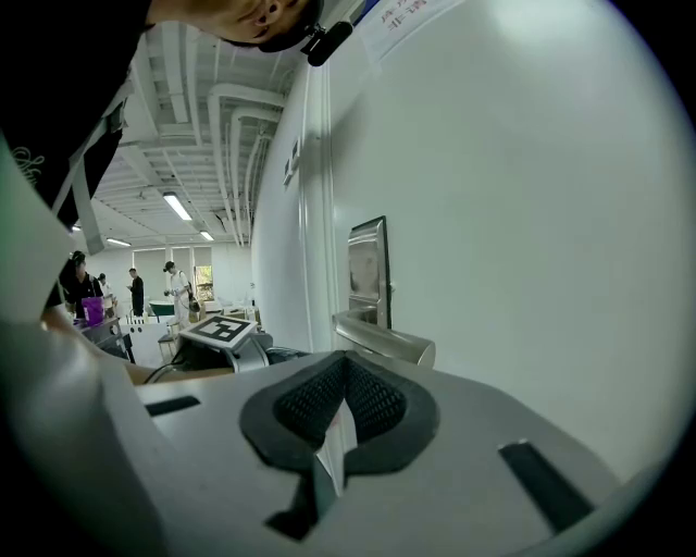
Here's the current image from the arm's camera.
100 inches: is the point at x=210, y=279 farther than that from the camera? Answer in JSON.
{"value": true}
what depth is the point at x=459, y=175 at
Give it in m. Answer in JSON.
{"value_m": 0.111}
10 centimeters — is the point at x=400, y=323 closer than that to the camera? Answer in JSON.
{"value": false}
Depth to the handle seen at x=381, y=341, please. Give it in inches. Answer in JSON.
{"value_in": 5.1}
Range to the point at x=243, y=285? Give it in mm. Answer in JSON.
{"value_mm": 4271}
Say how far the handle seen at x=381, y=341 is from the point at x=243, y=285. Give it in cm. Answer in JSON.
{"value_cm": 512.3}
